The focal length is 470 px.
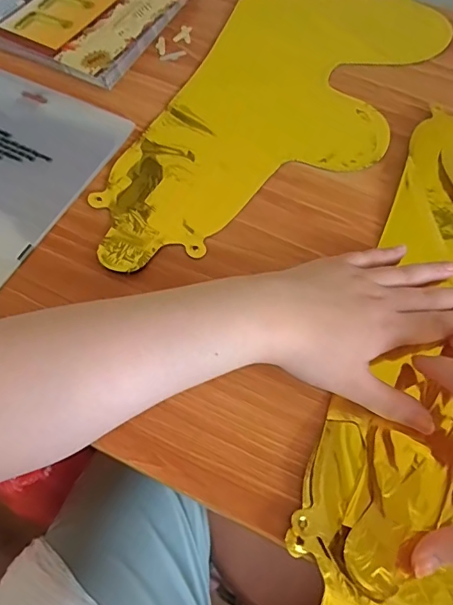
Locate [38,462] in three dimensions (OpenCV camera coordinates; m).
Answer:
(-0.109, 0.093, 0.273)

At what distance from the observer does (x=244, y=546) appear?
0.541 m

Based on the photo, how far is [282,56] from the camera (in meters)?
0.450

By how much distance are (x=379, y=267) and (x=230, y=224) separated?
11.8 centimetres

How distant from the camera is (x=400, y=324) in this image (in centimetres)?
30.9

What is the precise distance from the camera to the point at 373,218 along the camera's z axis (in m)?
0.380

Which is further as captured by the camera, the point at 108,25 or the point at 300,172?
the point at 108,25

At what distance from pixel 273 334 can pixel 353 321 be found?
0.055 m

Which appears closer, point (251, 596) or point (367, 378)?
point (367, 378)

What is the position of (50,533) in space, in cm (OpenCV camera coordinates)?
(-18.1, 23.8, 48.7)

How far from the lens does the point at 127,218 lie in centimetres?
36.7

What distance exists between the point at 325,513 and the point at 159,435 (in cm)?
11.0

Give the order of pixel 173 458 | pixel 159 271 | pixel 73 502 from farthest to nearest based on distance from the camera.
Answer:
pixel 73 502 → pixel 159 271 → pixel 173 458

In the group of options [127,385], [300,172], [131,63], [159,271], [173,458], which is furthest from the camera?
[131,63]

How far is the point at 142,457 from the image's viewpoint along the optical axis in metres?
0.293

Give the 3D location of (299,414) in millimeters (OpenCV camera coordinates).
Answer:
(48, 73, 309)

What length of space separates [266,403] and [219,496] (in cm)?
6.5

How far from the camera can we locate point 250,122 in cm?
42.3

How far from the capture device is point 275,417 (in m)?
0.308

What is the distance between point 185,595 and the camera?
0.465 meters

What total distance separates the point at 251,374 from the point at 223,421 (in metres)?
0.037

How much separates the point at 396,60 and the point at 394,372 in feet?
1.056
